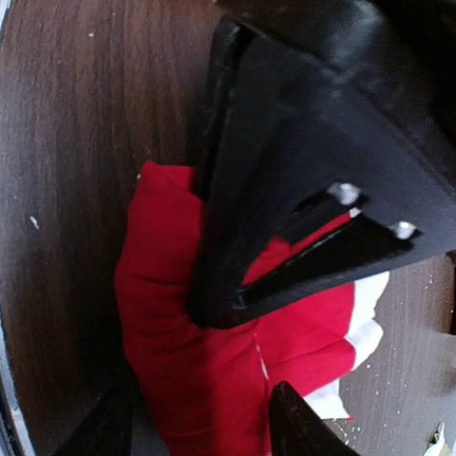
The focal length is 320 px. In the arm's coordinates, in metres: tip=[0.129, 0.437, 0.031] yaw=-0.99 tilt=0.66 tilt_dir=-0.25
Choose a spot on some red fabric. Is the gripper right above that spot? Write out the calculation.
Red fabric: pixel (205, 385)
Where the gripper would land: (201, 399)
Gap right in the image ≈ 0.001 m
Gap up in the image ≈ 0.007 m
Image right, in the arm's axes = (cos(yaw), sin(yaw)) = (cos(-0.99), sin(-0.99)) = (0.549, -0.836)
Image up, in the arm's axes = (-sin(yaw), cos(yaw)) = (0.836, 0.549)
Move = gap right × image right + gap up × image up = 0.001 × (0.549, -0.836) + 0.007 × (0.836, 0.549) = (0.006, 0.003) m
Target = tip + move = (0.129, 0.437) + (0.006, 0.003) = (0.135, 0.440) m
Length of the move = √(0.006² + 0.003²) = 0.007 m
Lined up (within 0.02 m)? 0.007 < 0.02, so yes
